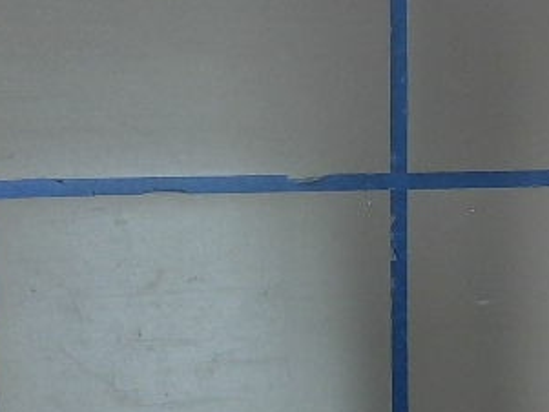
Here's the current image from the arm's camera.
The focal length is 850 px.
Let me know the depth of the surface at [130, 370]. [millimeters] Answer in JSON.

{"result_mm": 499}

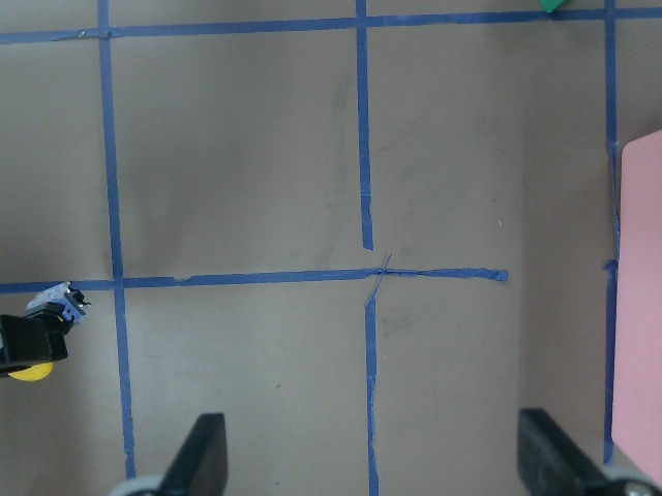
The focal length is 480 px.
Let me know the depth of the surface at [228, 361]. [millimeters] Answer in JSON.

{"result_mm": 481}

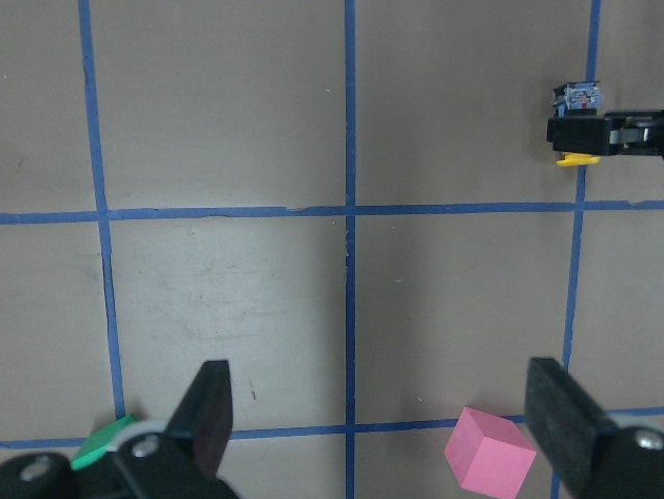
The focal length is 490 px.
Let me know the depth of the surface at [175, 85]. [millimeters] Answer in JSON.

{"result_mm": 456}

